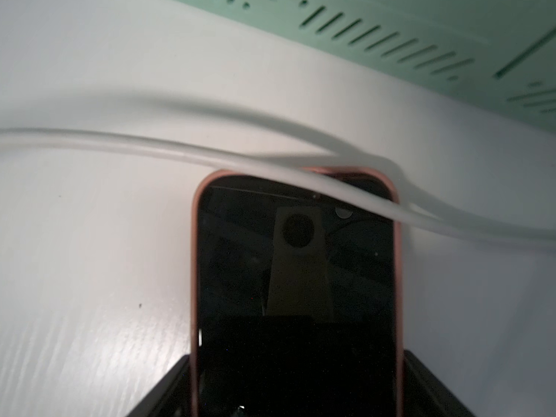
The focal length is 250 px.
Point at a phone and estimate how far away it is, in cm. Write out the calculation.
Pixel: (295, 258)
Edges: (191, 302), (401, 304)
Size in pixels = √((401 − 191)² + (304 − 302)²) = 210 px
Actual size ≈ 7.1 cm
Distance = focal length × actual size ÷ size in pixels = 250 × 7.1 ÷ 210 = 8.5 cm
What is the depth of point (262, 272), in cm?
8.4
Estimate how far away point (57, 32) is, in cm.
10.4
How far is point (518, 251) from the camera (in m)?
0.100
